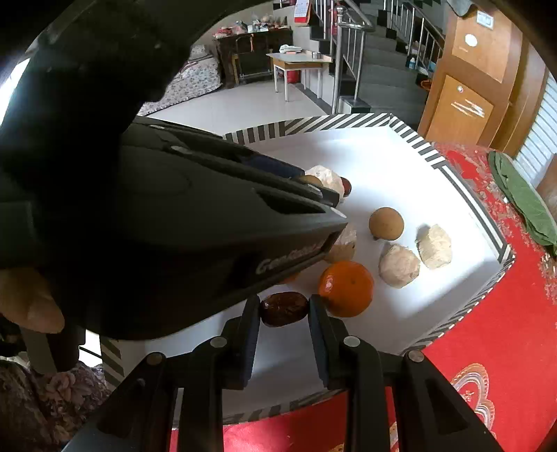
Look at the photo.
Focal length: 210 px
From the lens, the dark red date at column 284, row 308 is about 4.4 inches away.
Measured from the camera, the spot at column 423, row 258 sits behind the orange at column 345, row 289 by 1.2 inches.
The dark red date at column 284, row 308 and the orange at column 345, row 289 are 1.4 inches apart.
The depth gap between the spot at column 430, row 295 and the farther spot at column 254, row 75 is 82.8 inches.
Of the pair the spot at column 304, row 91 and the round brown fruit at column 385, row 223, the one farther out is the spot at column 304, row 91.
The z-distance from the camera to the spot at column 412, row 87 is 62.7 inches.
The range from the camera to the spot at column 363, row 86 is 59.0 inches.
